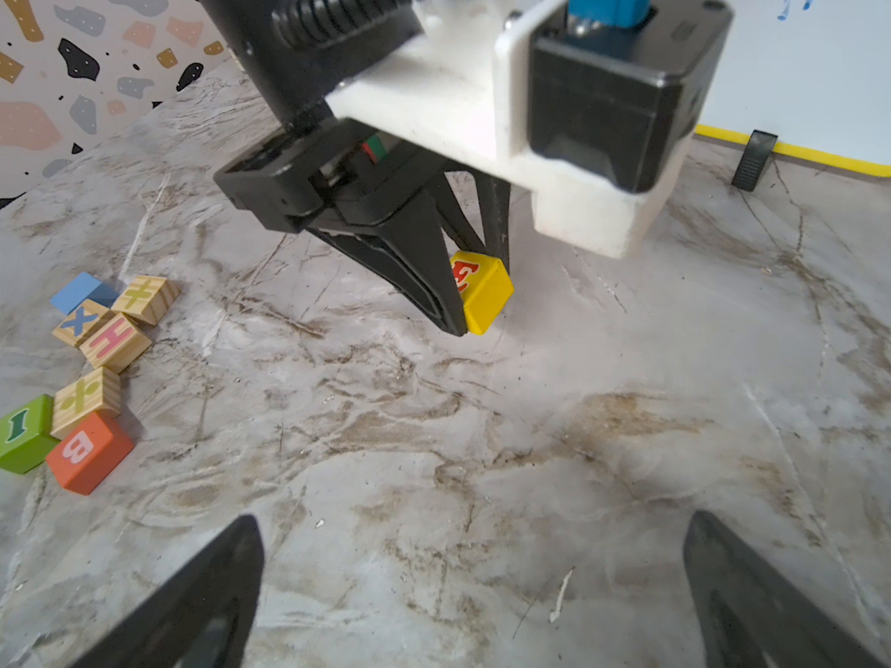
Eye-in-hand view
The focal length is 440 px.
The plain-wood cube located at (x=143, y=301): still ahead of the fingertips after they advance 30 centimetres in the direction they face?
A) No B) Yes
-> A)
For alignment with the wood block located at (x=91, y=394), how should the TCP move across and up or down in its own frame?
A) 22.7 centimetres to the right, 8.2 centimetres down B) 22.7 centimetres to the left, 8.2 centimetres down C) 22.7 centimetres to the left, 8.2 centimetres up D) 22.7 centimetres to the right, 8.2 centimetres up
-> B)
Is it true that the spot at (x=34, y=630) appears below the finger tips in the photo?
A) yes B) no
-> A)
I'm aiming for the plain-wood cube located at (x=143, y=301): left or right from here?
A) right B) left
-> B)
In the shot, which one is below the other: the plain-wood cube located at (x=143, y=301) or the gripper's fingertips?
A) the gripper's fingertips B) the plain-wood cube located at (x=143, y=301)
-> A)
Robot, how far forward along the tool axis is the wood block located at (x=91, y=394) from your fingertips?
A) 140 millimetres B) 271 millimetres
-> A)
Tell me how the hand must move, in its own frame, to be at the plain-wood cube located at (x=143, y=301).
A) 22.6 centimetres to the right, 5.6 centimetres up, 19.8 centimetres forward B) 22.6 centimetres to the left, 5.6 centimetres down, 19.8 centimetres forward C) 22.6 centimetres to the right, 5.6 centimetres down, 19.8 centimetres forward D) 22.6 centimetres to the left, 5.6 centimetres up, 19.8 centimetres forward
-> B)
